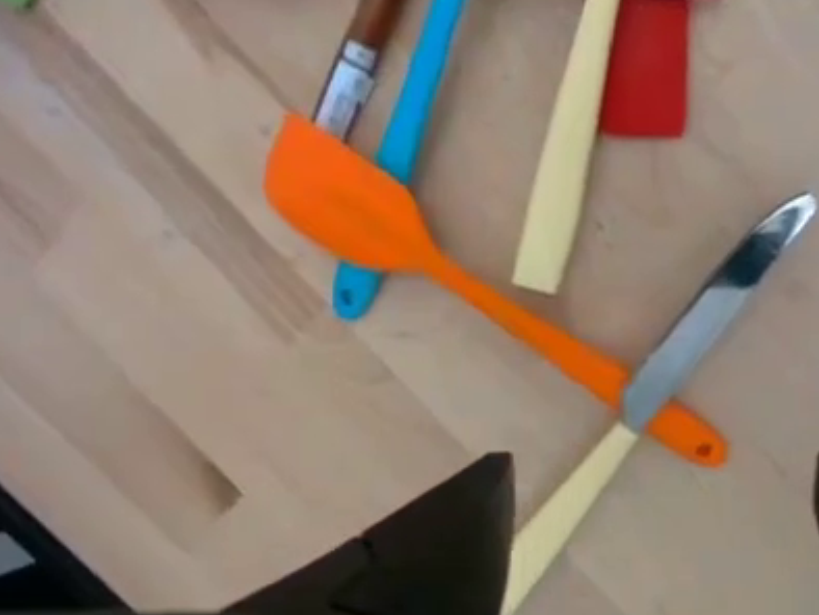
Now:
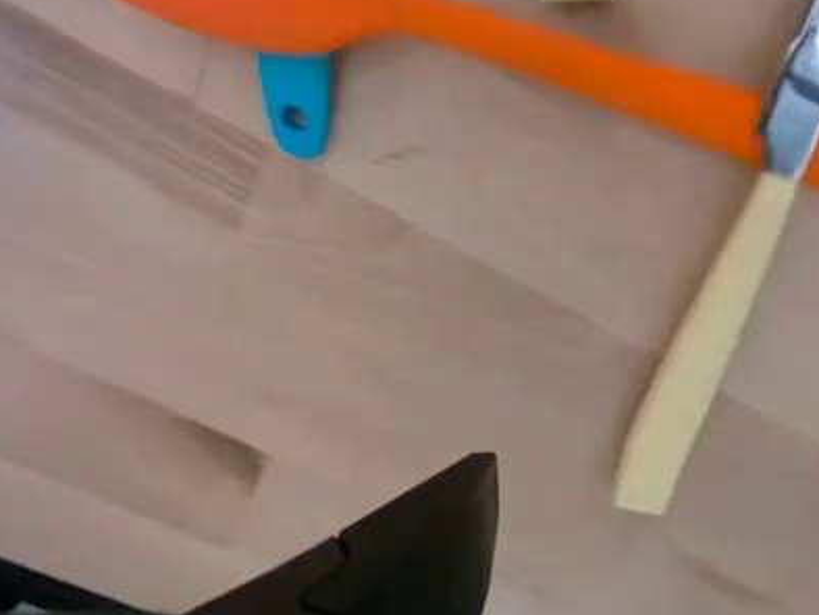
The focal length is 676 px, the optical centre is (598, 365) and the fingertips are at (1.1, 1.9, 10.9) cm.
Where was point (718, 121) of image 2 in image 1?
[600, 380]
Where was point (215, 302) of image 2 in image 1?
[253, 381]
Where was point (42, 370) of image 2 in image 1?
[115, 381]
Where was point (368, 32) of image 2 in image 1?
[407, 268]
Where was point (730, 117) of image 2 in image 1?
[608, 380]
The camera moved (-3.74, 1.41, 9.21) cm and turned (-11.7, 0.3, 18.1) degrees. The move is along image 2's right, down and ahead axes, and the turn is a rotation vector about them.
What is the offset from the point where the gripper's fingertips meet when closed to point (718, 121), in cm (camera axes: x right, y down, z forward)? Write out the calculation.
In image 1: (600, 380)
Lens distortion: small
Corrected for the turn = (600, 380) rotated by (11.7, -0.3, -18.1) degrees = (579, 242)
Disparity in x = 579 - 718 = -139 px
Pixels from centre = 579 - 598 = -19 px
Depth = (focal length * move right - pixels from centre * move ahead) / disparity = (676 * (-3.74) - (-19) * 9.21) / (-139) = (-2528.24 - (-174.99)) / (-139) = -2353.25 / (-139) = 16.9 cm
Right of the camera = (x - centre x) * depth / focal length = (718 - 598) * 16.9 / 676 = 3.0 cm
Down from the camera = (y - centre y) * depth / focal length = (121 - 365) * 16.9 / 676 = -6.1 cm
Offset = (right, down, depth) - fingertips = (3.0, -6.1, 16.9) - (1.1, 1.9, 10.9) = (1.9, -8.0, 6.0) cm
Would the fingertips close on that exact spot? no
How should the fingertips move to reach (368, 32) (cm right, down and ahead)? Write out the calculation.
In image 1: (407, 268)
Lens distortion: small
Corrected for the turn = (407, 268) rotated by (11.7, -0.3, -18.1) degrees = (351, 192)
Disparity in y = 192 - 32 = 160 px
Pixels from centre = 192 - 365 = -173 px
Depth = (focal length * move down - pixels from centre * move ahead) / disparity = (676 * 1.41 - (-173) * 9.21) / 160 = (953.16 - (-1593.33)) / 160 = 2546.49 / 160 = 15.9 cm
Right of the camera = (x - centre x) * depth / focal length = (368 - 598) * 15.9 / 676 = -5.4 cm
Down from the camera = (y - centre y) * depth / focal length = (32 - 365) * 15.9 / 676 = -7.8 cm
Offset = (right, down, depth) - fingertips = (-5.4, -7.8, 15.9) - (1.1, 1.9, 10.9) = (-6.5, -9.7, 5.0) cm
Would the fingertips close on that exact spot? no
